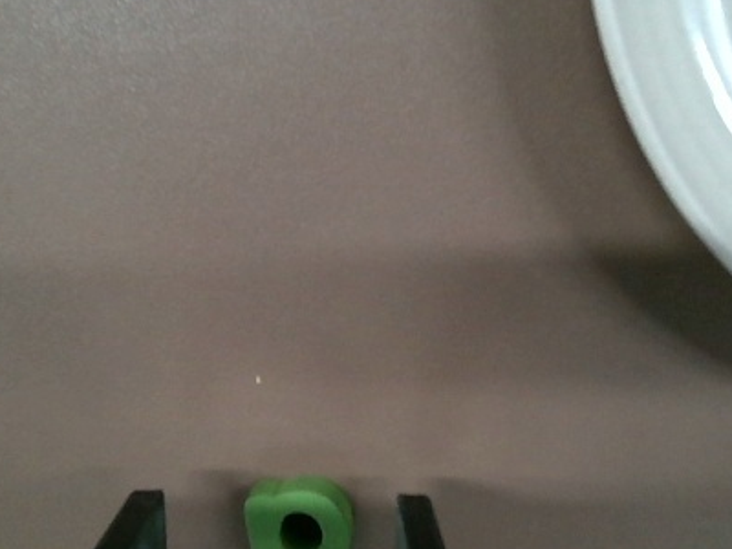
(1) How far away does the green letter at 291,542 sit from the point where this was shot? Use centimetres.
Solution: about 17.0 cm
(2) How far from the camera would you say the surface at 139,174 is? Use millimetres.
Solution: about 160 mm
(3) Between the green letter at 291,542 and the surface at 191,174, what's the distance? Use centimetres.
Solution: about 9.1 cm
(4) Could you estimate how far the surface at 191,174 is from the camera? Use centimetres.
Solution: about 16.0 cm
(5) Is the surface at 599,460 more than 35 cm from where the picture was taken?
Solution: no
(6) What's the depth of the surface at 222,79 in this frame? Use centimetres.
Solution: about 15.5 cm
